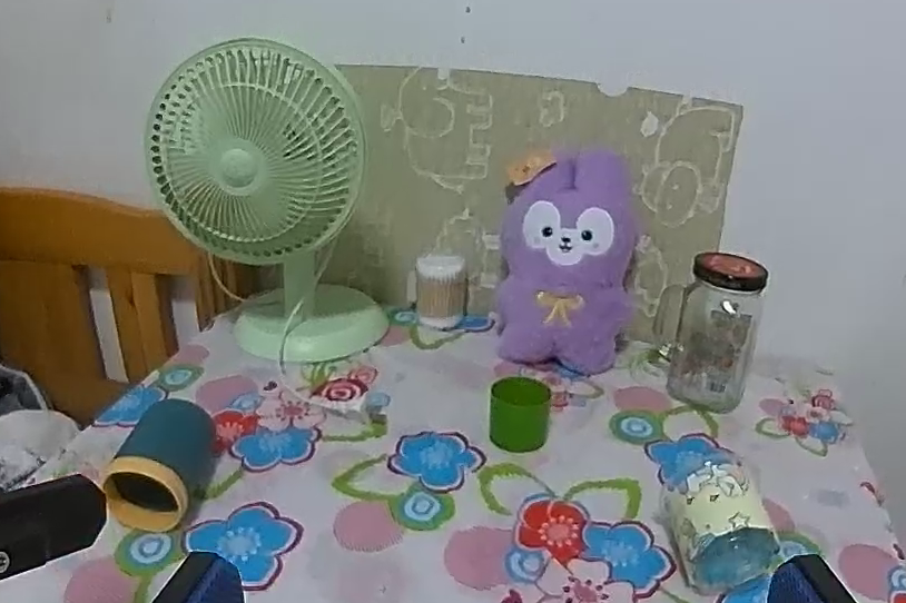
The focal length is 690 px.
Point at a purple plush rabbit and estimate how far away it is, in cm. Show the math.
Pixel: (567, 226)
Endpoints: (561, 361), (574, 154)
Size in pixels = √((574 - 561)² + (361 - 154)²) = 207 px
Real size ≈ 22.0 cm
Distance = focal length · real size / size in pixels = 690 · 22.0 / 207 = 73.3 cm
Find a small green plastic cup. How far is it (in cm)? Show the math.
Pixel: (518, 402)
Endpoints: (518, 452), (521, 376)
Size in pixels = √((521 - 518)² + (452 - 376)²) = 76 px
Real size ≈ 6.7 cm
Distance = focal length · real size / size in pixels = 690 · 6.7 / 76 = 60.8 cm
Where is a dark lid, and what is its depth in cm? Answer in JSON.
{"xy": [716, 267], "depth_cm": 60.6}
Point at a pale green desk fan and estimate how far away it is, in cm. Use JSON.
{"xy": [252, 136], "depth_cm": 54.3}
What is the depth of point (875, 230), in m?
0.68
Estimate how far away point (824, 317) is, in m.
0.74
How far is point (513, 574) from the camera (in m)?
0.45
